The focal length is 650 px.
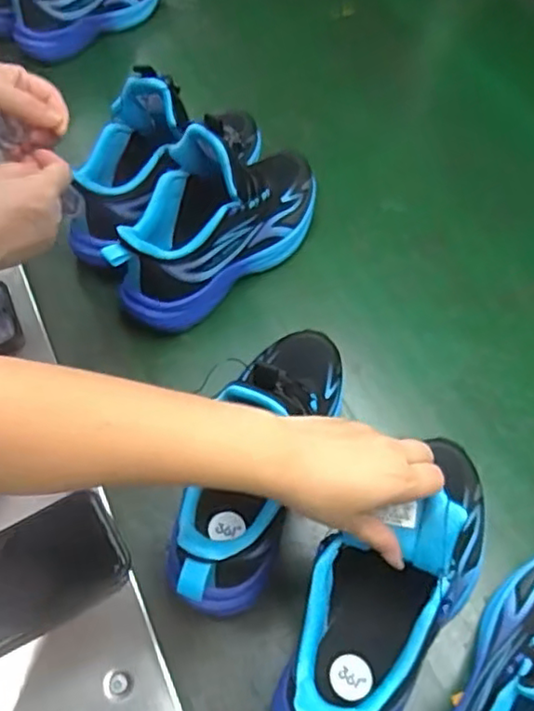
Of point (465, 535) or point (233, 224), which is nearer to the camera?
point (465, 535)

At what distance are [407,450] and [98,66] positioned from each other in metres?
0.697

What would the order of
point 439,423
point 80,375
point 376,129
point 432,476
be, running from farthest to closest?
point 376,129, point 439,423, point 432,476, point 80,375

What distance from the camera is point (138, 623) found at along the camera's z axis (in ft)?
1.992

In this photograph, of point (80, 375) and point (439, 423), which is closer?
point (80, 375)

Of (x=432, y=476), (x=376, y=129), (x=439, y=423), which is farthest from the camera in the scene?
(x=376, y=129)

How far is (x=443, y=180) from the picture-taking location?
0.718 m

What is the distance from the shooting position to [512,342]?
0.601 meters

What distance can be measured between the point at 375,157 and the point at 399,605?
512 mm

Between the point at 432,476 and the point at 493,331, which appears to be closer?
the point at 432,476

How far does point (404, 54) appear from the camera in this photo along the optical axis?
98.3 centimetres

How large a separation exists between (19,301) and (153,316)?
0.146 meters

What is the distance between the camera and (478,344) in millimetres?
606

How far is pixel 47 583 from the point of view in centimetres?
45.8

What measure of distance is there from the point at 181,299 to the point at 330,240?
0.592 feet

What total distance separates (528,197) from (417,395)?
263mm

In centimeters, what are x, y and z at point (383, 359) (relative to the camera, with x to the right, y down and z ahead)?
(10.6, 0.4, 61.2)

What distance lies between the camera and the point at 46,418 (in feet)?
0.961

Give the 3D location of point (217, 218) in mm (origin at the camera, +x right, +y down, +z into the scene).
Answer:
(-44, -117, 558)

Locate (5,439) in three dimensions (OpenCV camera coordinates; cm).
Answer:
(-11.9, 3.8, 28.7)

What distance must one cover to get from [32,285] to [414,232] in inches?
15.30

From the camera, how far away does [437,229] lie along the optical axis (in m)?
0.669

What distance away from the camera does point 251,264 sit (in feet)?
2.085
